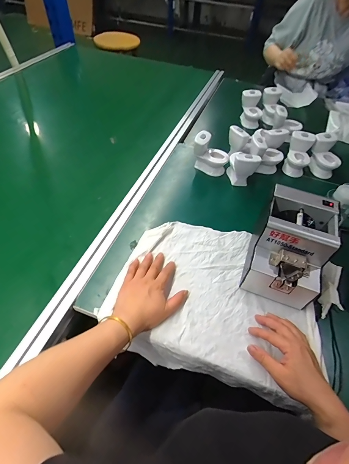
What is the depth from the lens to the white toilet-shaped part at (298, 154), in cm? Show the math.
Edges: (305, 131), (292, 177)
Actual size across the view ≈ 14.4 cm
Size in the image = √((305 - 292)² + (177 - 131)²) = 48 px
Focal length ≈ 250 px
Depth = focal length × actual size / size in the image = 250 × 14.4 / 48 = 75.0 cm
